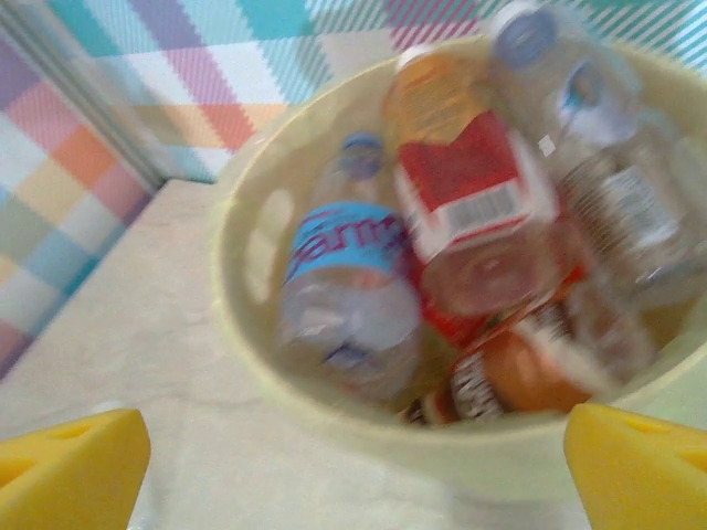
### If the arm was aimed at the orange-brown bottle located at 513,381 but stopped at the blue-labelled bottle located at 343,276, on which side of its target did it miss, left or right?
Left

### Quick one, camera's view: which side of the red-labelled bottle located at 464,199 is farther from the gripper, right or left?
Right

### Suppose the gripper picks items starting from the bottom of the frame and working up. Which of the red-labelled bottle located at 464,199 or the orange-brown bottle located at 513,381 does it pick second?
The red-labelled bottle

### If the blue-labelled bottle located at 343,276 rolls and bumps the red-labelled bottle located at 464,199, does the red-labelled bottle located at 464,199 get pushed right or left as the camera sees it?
Right

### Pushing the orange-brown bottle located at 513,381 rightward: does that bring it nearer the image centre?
No

